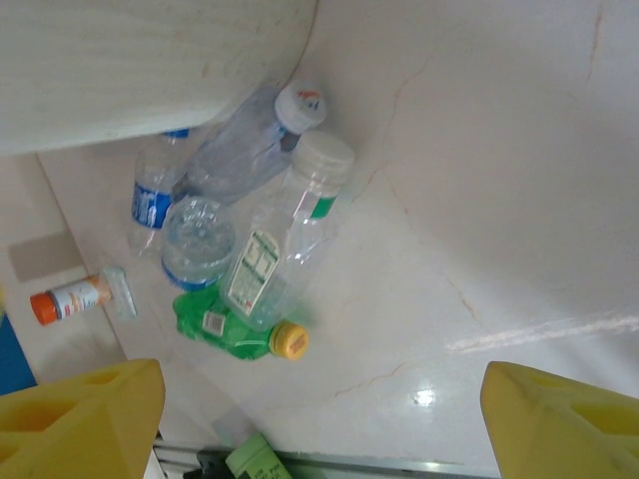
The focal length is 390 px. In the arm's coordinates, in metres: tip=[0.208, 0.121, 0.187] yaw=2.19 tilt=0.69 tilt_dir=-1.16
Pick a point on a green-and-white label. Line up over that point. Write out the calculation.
Green-and-white label: at (258, 261)
Spot straight below the gripper: (518, 219)
Offset right in the image ≈ -0.157 m
Offset up in the image ≈ -0.049 m
Image right, in the arm's axes = (cos(yaw), sin(yaw)) = (cos(2.19), sin(2.19)) = (-0.580, 0.814)
Image up, in the arm's axes = (-sin(yaw), cos(yaw)) = (-0.814, -0.580)
Move = offset right * image right + offset up * image up = -0.157 * (-0.580, 0.814) + (-0.049) * (-0.814, -0.580) = (0.131, -0.099) m
Target = tip + move = (0.208, 0.121) + (0.131, -0.099) = (0.339, 0.022) m
Length of the move = sqrt(0.131^2 + (-0.099)^2) = 0.164 m
Lined up already (within 0.02 m)? 0.164 >= 0.02, so no
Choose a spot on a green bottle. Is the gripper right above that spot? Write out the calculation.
Green bottle: at (205, 319)
Spot straight below the gripper: (518, 219)
Offset right in the image ≈ -0.240 m
Offset up in the image ≈ -0.131 m
Image right, in the arm's axes = (cos(yaw), sin(yaw)) = (cos(2.19), sin(2.19)) = (-0.580, 0.814)
Image up, in the arm's axes = (-sin(yaw), cos(yaw)) = (-0.814, -0.580)
Move = offset right * image right + offset up * image up = -0.240 * (-0.580, 0.814) + (-0.131) * (-0.814, -0.580) = (0.246, -0.119) m
Target = tip + move = (0.208, 0.121) + (0.246, -0.119) = (0.454, 0.002) m
Length of the move = sqrt(0.246^2 + (-0.119)^2) = 0.273 m
Lined up (within 0.02 m)? 0.273 >= 0.02, so no
